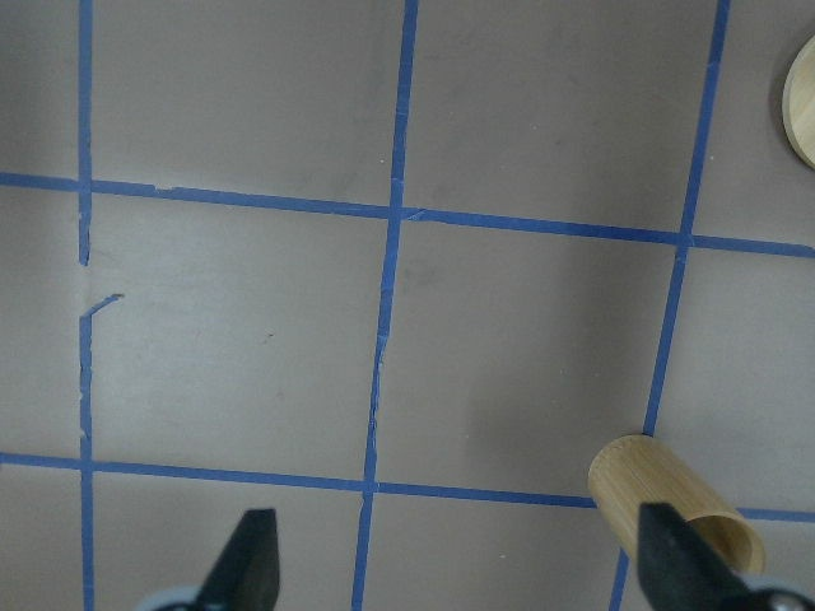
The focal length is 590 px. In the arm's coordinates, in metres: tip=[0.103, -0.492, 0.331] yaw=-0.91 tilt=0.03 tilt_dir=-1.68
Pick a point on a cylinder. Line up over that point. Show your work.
Cylinder: at (634, 471)
Spot straight below the gripper: (416, 322)
Error right in the picture ≈ 0.167 m
Error up in the picture ≈ -0.117 m
Picture right, in the arm's axes = (cos(yaw), sin(yaw)) = (cos(-0.91), sin(-0.91)) = (0.614, -0.790)
Picture up, in the arm's axes = (-sin(yaw), cos(yaw)) = (0.790, 0.614)
Move = error right × picture right + error up × picture up = 0.167 × (0.614, -0.790) + (-0.117) × (0.790, 0.614) = (0.010, -0.204) m
Target = tip + move = (0.103, -0.492) + (0.010, -0.204) = (0.113, -0.696) m
Distance to move = √(0.010² + (-0.204)²) = 0.204 m
Lined up before the move (within 0.02 m)? 0.204 ≥ 0.02, so no
